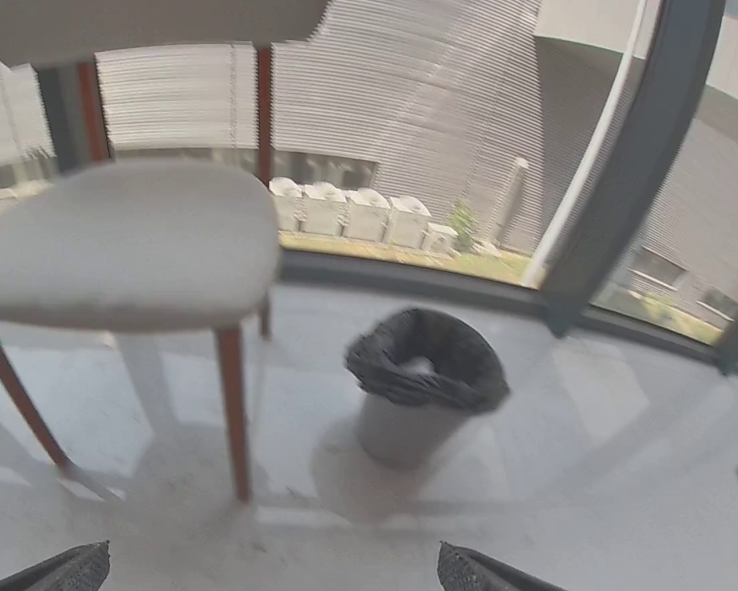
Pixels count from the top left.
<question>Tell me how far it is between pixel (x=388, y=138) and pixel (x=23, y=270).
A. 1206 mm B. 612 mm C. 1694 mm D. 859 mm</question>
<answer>D</answer>
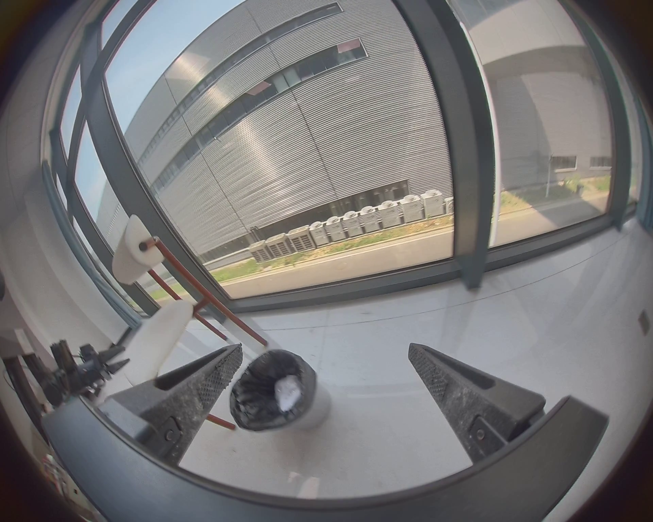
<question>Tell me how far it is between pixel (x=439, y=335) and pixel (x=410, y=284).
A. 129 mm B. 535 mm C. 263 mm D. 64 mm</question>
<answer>C</answer>
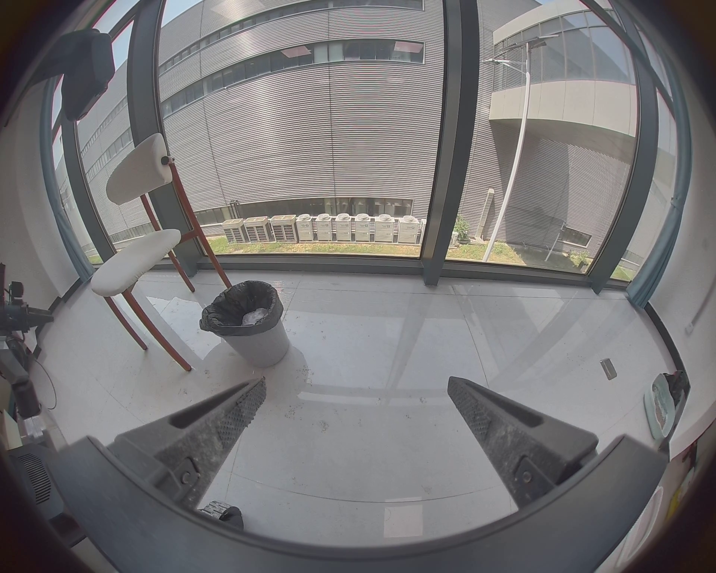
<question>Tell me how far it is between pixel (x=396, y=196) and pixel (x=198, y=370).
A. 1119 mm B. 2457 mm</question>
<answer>A</answer>
